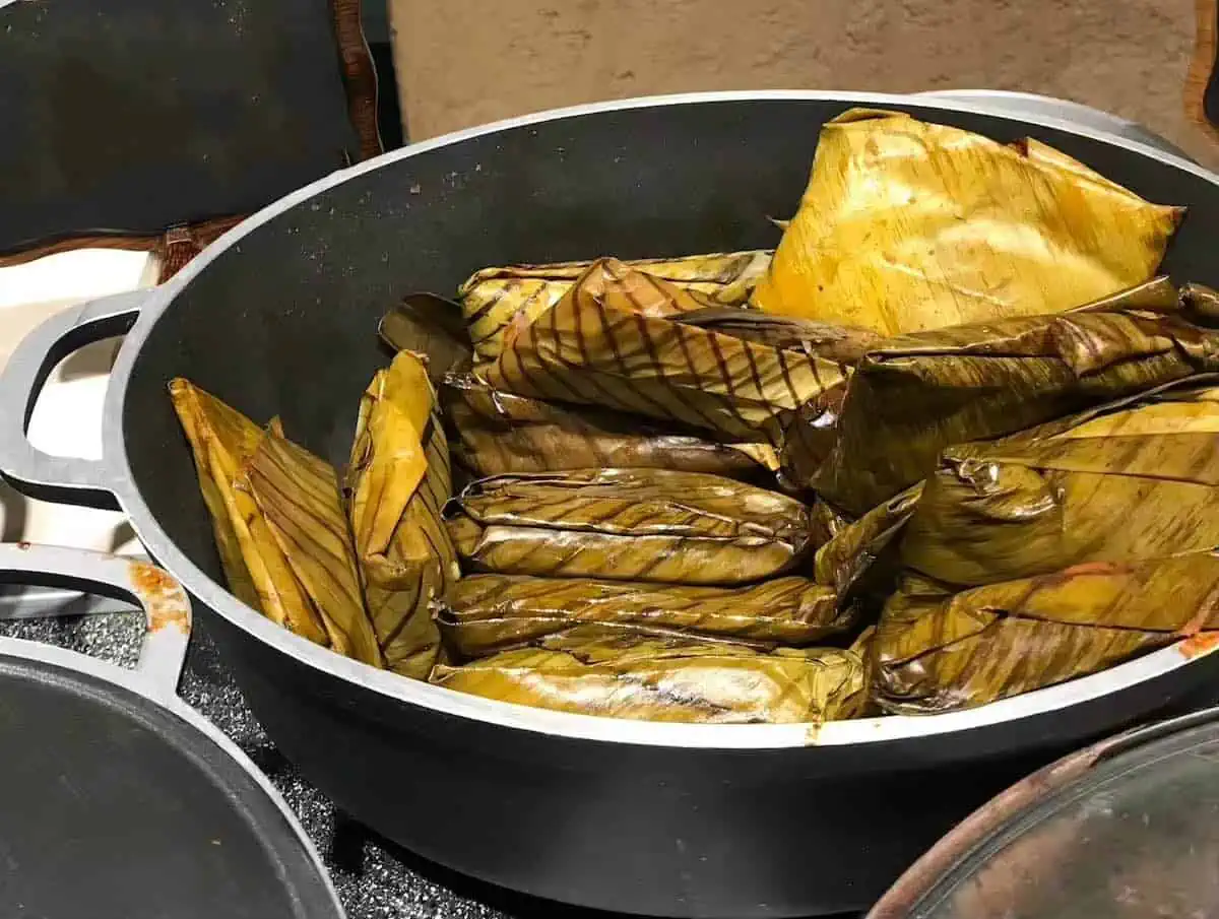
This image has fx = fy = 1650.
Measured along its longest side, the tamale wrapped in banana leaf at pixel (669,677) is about 15.5 centimeters.
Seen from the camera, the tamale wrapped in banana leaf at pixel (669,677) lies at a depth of 59.4 centimeters.
